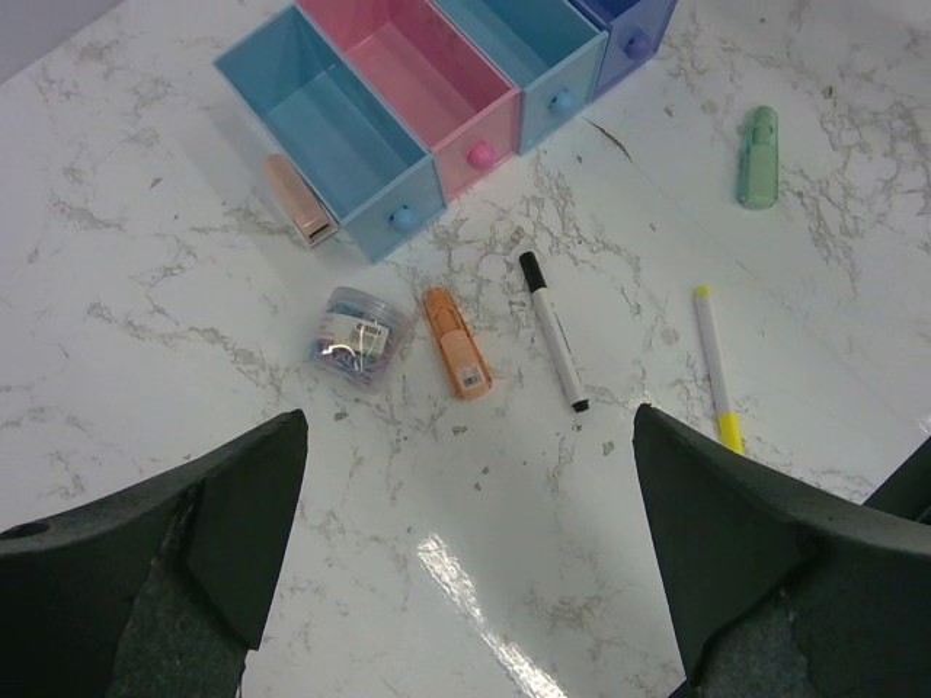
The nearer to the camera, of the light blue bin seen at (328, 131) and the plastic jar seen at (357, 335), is the plastic jar.
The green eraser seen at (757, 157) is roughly 28 millimetres across.
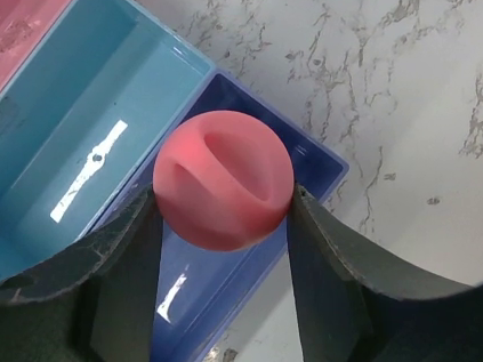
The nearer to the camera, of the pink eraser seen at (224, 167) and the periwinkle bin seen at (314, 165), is the pink eraser.
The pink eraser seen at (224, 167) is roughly 40 millimetres across.
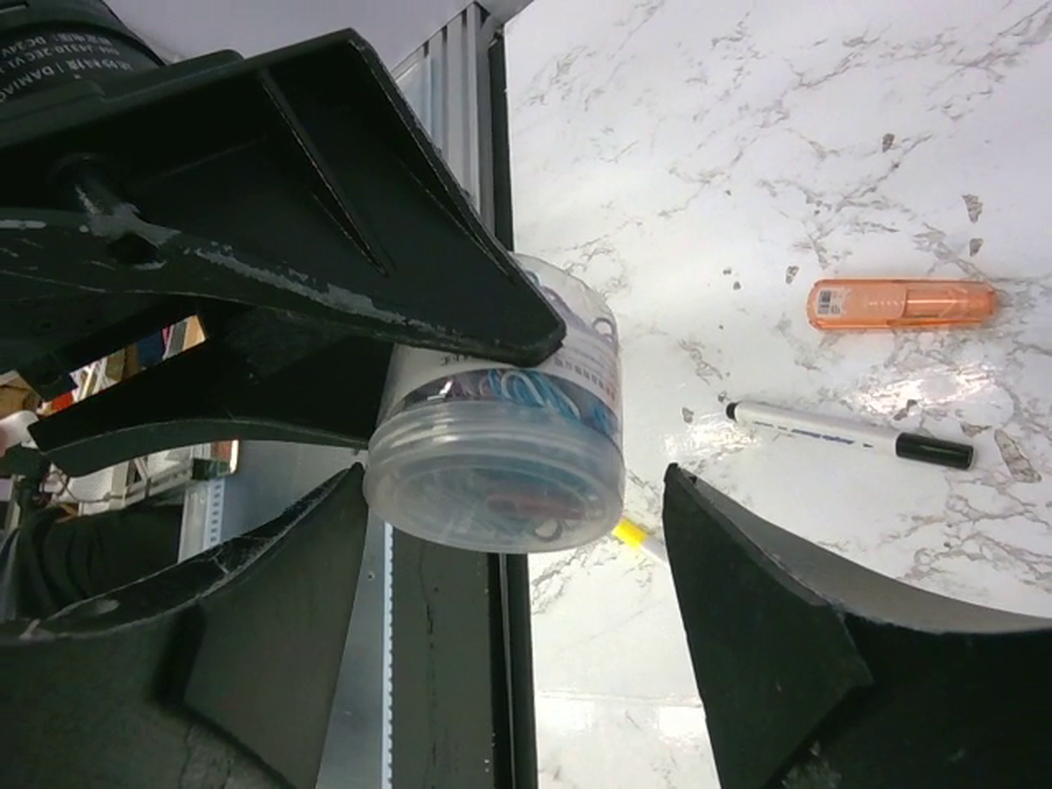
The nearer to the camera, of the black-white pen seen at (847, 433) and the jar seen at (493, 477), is the jar.
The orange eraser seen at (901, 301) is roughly 24 millimetres across.
